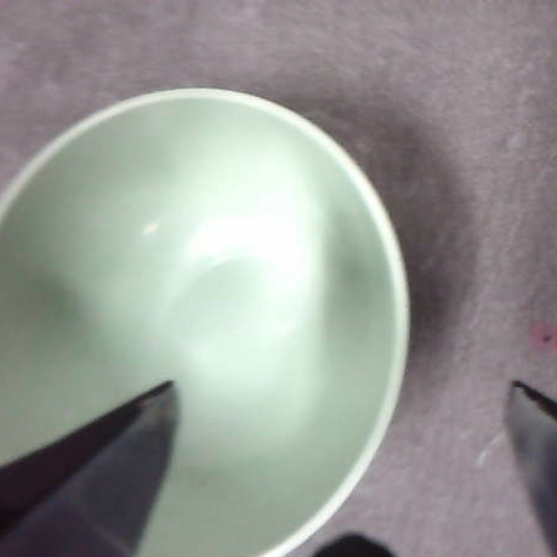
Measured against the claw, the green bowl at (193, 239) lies left.
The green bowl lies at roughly 0.206m from the camera.
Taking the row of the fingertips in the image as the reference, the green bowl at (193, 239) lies above it.
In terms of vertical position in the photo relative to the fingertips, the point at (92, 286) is further up.
